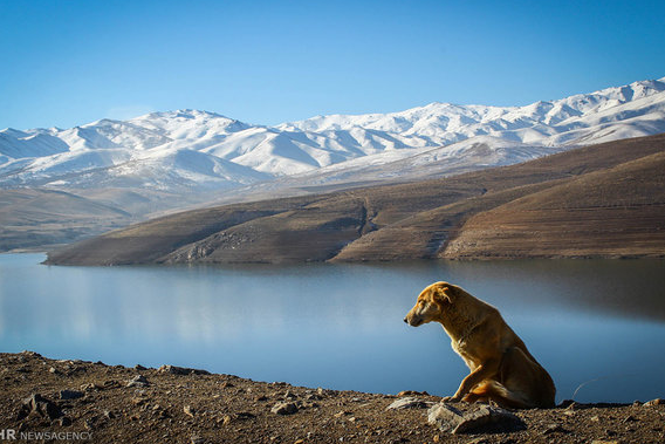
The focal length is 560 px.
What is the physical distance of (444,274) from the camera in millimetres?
44052

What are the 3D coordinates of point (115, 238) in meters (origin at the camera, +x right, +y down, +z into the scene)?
(-29.68, 2.24, 76.45)

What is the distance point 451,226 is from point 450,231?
1.43 m

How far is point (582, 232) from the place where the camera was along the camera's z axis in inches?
1988

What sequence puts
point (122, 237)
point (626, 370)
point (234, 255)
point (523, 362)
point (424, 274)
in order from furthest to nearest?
point (122, 237) > point (234, 255) > point (424, 274) > point (626, 370) > point (523, 362)

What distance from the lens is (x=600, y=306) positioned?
30.0 meters

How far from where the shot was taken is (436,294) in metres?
5.72

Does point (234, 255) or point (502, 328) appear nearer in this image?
point (502, 328)

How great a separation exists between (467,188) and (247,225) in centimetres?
3153

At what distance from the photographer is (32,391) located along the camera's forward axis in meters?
6.52

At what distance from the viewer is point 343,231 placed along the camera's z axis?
66030 millimetres

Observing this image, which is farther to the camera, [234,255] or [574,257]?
[234,255]

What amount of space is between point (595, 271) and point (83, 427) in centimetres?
4144

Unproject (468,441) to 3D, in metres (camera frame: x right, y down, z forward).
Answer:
(1.06, 1.70, 4.38)

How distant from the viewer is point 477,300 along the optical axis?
5.63 metres

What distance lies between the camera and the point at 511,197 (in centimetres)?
6568

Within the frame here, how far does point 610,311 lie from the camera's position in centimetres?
2880

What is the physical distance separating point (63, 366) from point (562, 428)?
702 centimetres

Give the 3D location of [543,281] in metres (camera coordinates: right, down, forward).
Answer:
(14.24, 4.03, 38.16)

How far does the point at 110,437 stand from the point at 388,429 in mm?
2681

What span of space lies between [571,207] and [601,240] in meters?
7.56

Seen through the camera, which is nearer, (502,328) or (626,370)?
(502,328)

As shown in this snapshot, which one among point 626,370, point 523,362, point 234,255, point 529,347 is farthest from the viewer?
point 234,255
